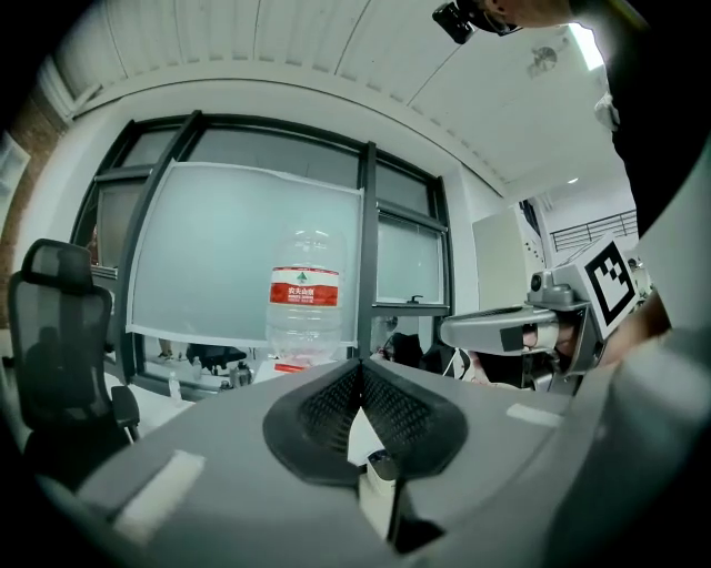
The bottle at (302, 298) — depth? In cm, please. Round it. It's 41 cm away.
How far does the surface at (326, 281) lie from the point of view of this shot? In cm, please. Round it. Maybe 44 cm.
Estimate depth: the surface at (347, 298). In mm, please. It's 1147 mm away.
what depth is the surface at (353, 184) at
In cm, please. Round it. Approximately 134 cm.
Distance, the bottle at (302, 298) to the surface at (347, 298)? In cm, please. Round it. It comes to 74 cm.
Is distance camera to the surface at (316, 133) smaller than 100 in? Yes
